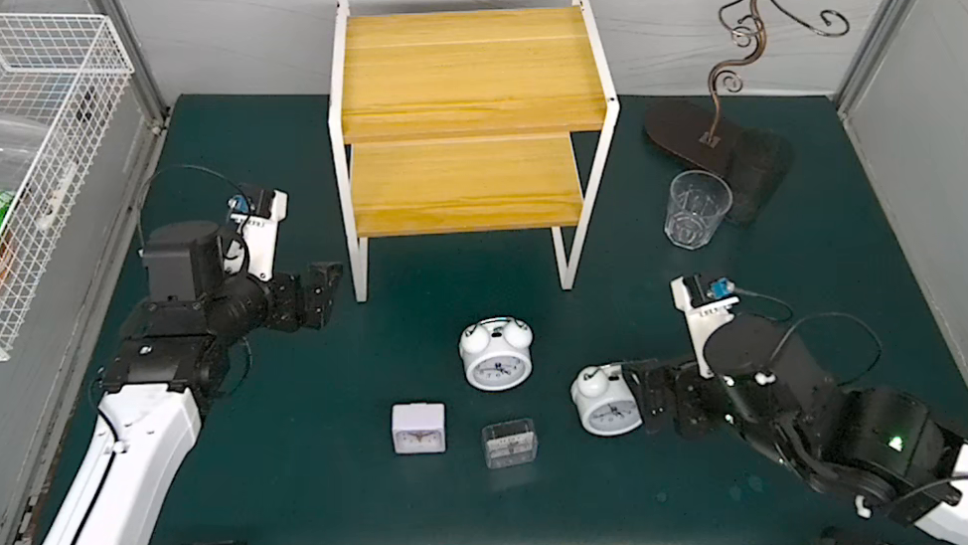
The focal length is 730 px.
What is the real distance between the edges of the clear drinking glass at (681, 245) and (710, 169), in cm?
11.7
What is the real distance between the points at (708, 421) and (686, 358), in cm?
5.6
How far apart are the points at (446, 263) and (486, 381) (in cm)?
19.6
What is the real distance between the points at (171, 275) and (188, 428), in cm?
12.6
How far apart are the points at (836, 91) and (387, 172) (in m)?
0.825
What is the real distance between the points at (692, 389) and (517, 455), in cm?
28.2
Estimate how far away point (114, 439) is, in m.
0.505
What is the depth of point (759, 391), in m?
0.539
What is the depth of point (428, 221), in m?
0.874
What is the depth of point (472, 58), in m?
0.822
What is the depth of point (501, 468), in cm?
84.7
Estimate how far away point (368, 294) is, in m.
1.000
